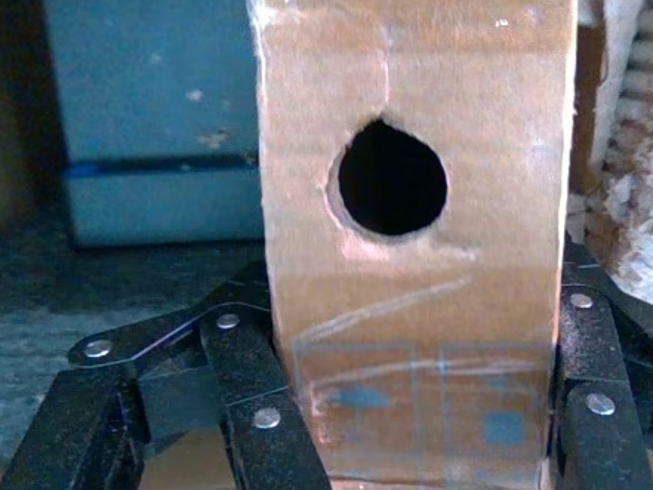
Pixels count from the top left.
the point at (646, 234) depth = 6.8 in.
the point at (422, 33) distance from viewpoint = 3.7 in.
d(the point at (422, 33), the point at (641, 207)) = 4.4 in.
the point at (504, 21) observed depth = 3.6 in.
the point at (641, 207) depth estimate = 6.8 in.
